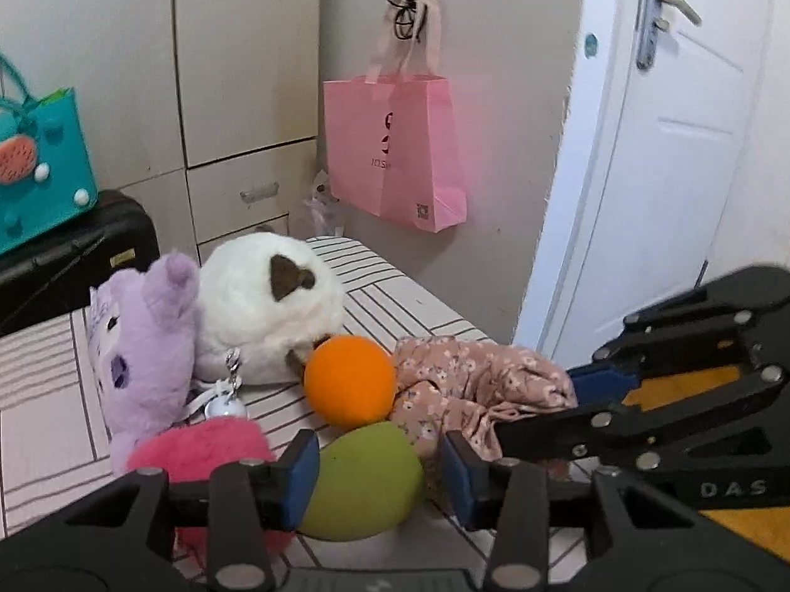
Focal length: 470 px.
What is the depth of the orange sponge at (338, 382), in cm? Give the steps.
Actual span: about 3.7 cm
Endpoints: (304, 382), (395, 382)
Span in pixels = 395 - 304 = 91 px
Distance from the camera = focal length * actual span / span in pixels = 470 * 3.7 / 91 = 19.1 cm
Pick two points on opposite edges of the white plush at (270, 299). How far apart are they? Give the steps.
Actual span: about 6.9 cm
Endpoints: (267, 383), (274, 234)
Span in pixels = sqrt((274 - 267)^2 + (383 - 234)^2) = 149 px
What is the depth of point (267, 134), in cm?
99.7
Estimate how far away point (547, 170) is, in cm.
63.4
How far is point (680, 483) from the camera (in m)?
0.107
